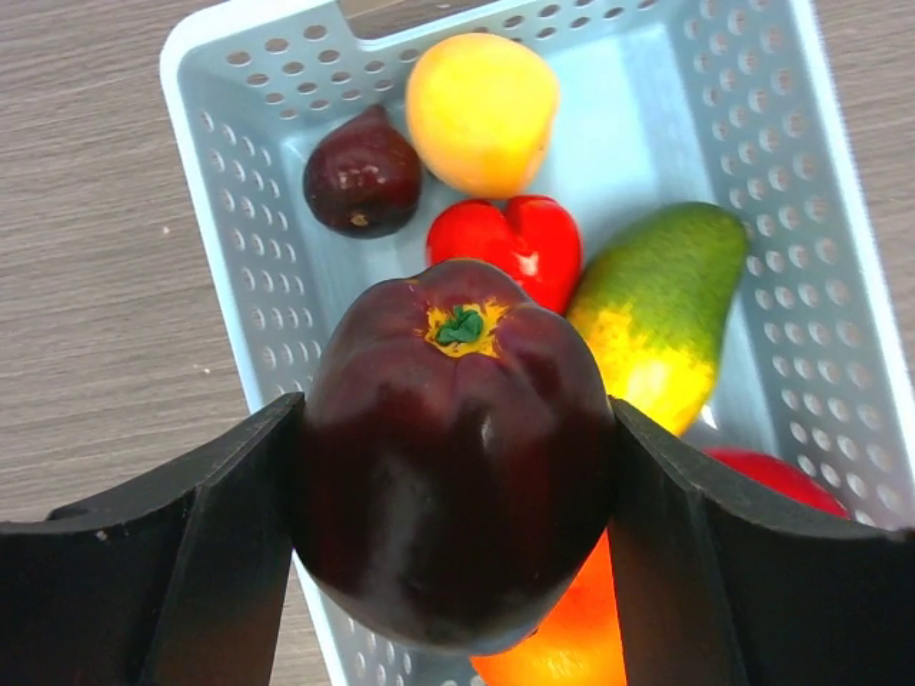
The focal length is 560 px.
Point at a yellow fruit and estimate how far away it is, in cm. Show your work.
Position in the image: (481, 92)
Opposite edges: (458, 189), (498, 36)
Size in the image = √((498 - 458)² + (189 - 36)²) = 158 px
Actual size ≈ 5.8 cm
Depth = focal length × actual size / size in the image = 560 × 5.8 / 158 = 20.6 cm
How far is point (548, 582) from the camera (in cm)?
10.5
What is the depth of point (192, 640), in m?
0.08
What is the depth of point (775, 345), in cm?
23.8
